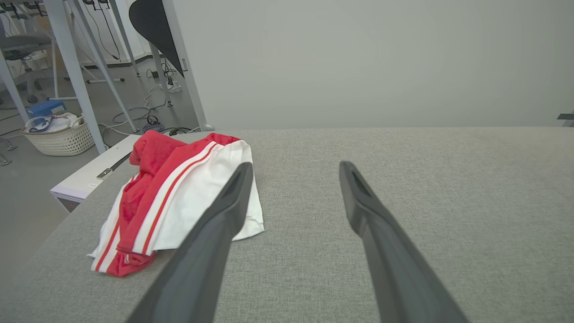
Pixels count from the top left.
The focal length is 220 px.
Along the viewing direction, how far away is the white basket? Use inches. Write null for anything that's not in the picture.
38.4 in
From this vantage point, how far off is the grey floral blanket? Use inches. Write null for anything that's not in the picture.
null
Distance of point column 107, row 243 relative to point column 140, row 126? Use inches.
50.4 in
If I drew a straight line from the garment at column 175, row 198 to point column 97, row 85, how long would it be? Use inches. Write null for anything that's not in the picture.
102.9 in
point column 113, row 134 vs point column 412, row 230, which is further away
point column 113, row 134
